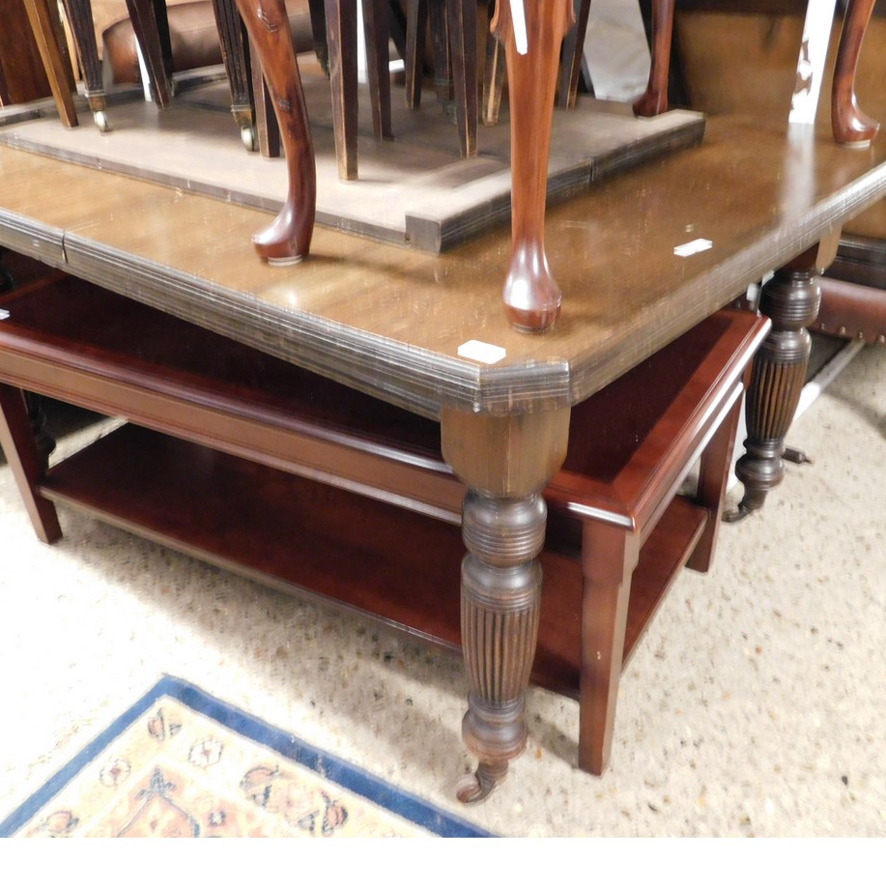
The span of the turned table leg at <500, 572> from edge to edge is 0.12 metres.
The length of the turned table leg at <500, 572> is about 0.56 metres.
